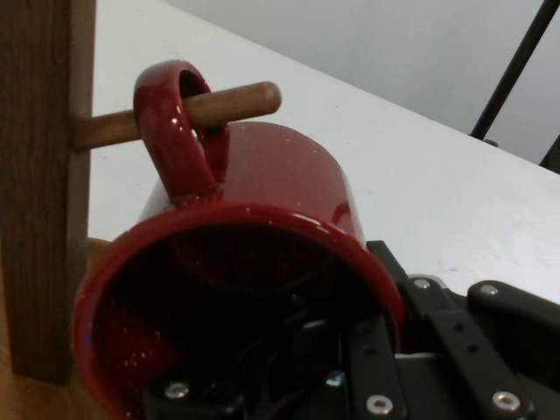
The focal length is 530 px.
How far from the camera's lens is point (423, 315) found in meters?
0.128

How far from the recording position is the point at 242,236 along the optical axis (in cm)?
20.4

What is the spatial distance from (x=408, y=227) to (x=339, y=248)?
301mm

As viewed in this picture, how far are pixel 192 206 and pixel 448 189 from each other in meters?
0.391

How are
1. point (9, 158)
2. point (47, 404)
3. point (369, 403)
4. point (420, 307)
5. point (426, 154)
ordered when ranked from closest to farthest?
1. point (369, 403)
2. point (420, 307)
3. point (9, 158)
4. point (47, 404)
5. point (426, 154)

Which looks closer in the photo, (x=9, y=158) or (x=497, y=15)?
(x=9, y=158)

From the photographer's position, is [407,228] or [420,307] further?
[407,228]

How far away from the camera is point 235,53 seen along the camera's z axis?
0.574m

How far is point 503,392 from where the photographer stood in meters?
0.094

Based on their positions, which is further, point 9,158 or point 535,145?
point 535,145

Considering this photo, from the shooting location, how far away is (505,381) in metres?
0.097

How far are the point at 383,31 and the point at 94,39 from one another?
2.611ft

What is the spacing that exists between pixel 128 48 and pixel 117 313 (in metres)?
0.413

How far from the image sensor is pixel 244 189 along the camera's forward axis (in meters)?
0.132

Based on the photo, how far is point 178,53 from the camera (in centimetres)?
53.8

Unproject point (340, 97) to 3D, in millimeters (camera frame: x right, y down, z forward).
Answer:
(64, -119, 563)

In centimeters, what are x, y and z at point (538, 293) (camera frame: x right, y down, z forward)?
(18.9, 6.2, 39.2)

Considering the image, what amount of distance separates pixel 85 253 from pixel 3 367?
0.073 metres

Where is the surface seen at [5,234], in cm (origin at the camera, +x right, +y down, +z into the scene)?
(-9.1, 0.8, 17.6)

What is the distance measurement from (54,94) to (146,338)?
0.081 m

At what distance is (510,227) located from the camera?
1.494 ft

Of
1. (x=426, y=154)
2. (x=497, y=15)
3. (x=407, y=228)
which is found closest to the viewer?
(x=407, y=228)

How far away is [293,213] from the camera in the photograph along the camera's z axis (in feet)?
0.409
